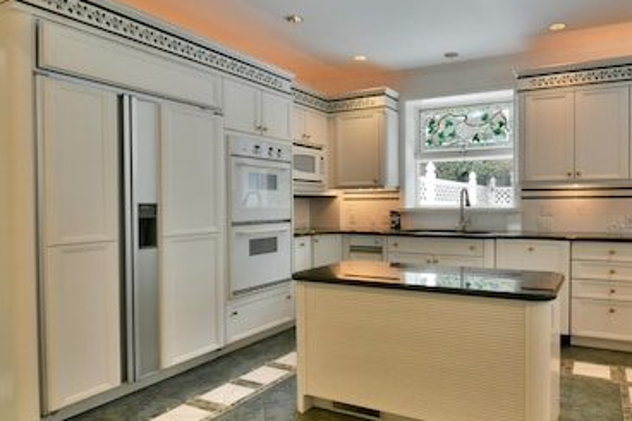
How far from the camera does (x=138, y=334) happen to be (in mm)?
2983

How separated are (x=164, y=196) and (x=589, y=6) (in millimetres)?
3424

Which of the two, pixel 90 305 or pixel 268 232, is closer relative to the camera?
pixel 90 305

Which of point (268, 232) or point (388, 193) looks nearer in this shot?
point (268, 232)

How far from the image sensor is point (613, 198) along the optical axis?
3596mm

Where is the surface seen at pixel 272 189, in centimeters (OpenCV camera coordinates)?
(-34, -18, 394)

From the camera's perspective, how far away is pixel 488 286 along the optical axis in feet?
6.34

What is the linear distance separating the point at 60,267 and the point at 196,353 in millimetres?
1133

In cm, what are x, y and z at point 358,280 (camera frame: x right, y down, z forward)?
(24, 37, 226)

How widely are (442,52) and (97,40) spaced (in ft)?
9.77

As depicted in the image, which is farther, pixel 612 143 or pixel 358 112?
pixel 358 112

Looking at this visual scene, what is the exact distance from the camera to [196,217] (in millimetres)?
3315

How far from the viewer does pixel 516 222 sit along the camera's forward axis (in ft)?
13.6

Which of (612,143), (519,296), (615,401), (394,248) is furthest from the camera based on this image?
(394,248)

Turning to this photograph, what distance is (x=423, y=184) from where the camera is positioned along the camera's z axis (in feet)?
16.2

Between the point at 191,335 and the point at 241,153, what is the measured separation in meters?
1.42

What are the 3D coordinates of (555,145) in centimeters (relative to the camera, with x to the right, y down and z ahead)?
(227, -62, 367)

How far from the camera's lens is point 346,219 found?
5357 mm

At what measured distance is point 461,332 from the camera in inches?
76.6

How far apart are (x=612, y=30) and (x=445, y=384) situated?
3444mm

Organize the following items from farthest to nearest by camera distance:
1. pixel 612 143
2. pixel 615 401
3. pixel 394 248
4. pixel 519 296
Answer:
pixel 394 248 → pixel 612 143 → pixel 615 401 → pixel 519 296

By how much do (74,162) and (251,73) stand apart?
62.5 inches

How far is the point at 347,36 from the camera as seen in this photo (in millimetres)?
3990
